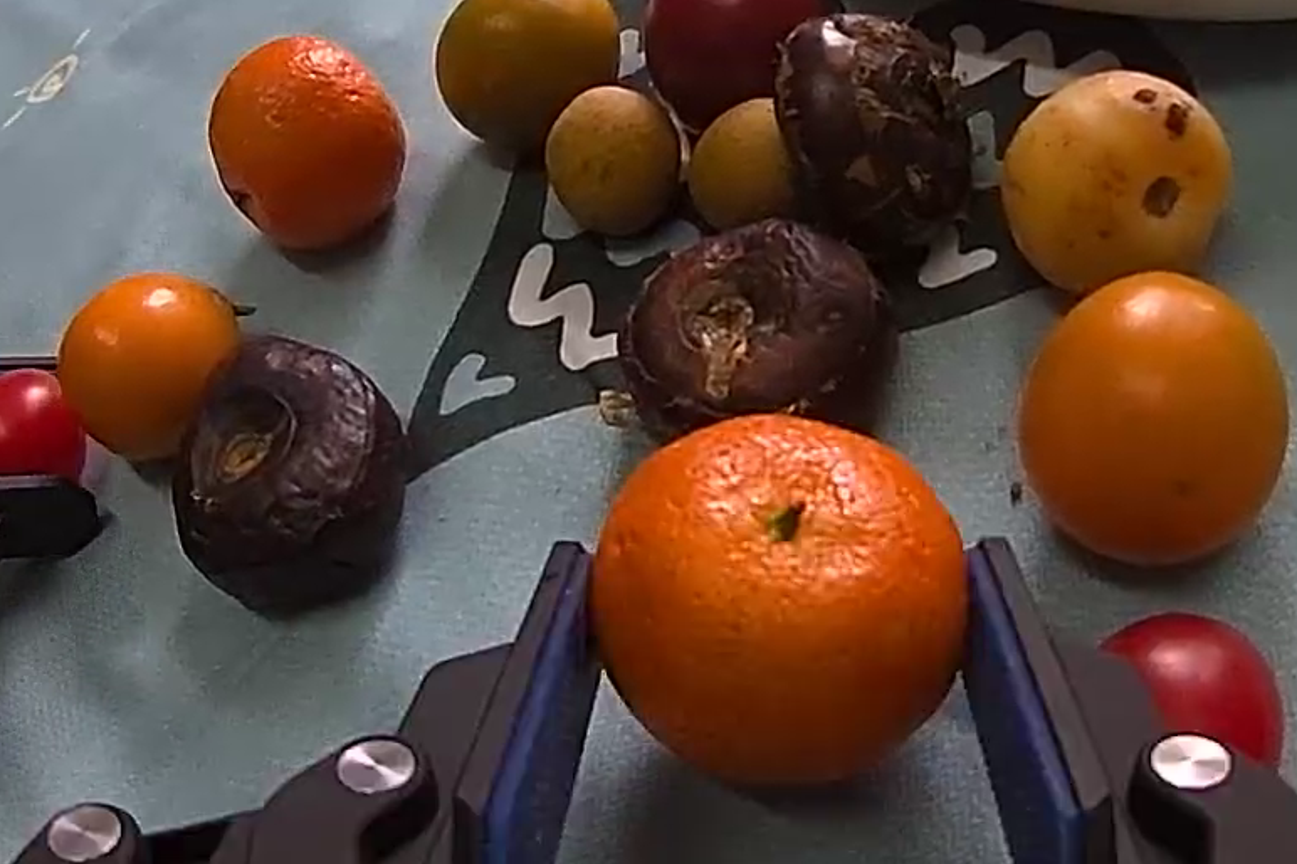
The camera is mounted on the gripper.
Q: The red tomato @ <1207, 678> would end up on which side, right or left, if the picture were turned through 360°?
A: Right.
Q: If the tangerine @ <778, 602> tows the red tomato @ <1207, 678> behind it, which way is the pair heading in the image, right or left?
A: Left.
